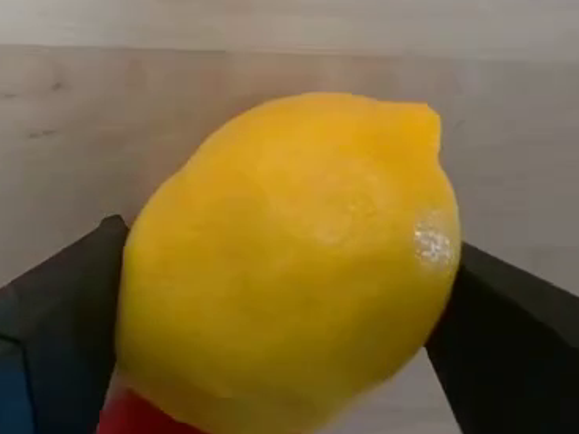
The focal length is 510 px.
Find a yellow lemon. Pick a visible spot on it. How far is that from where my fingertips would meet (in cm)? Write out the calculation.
Where the fingertips would meet: pixel (278, 242), depth ~ 10.9 cm
Yellow lemon: pixel (294, 248), depth ~ 7.5 cm
Forward = object depth - fingertip depth = 7.5 - 10.9 = -3.4 cm
Right of the fingertips ~ -0.1 cm
Down from the fingertips ~ -0.5 cm
Distance = sqrt(forward**2 + right**2 + down**2) = sqrt((-3.4)**2 + (-0.1)**2 + (-0.5)**2) = 3.4 cm
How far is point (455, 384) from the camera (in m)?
0.087
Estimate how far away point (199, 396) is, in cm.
8.2
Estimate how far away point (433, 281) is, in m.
0.079
